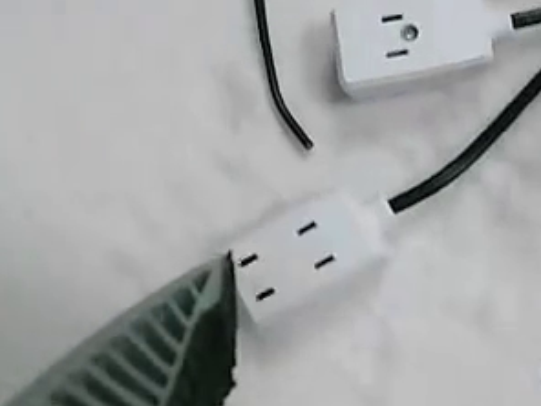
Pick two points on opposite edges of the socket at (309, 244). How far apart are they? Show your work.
Real size ~ 3.0 cm
Edge pixels: (290, 209), (333, 288)
Apparent size = sqrt((333 - 290)**2 + (288 - 209)**2) = 90 px
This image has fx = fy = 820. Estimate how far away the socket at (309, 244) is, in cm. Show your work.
Distance = focal length * real size / apparent size = 820 * 3.0 / 90 = 27.3 cm
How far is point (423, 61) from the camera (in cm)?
26.1
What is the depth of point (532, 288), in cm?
25.6
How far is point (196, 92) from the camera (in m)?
0.30
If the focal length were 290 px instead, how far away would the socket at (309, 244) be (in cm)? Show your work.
Distance = focal length * real size / apparent size = 290 * 3.0 / 90 = 9.7 cm
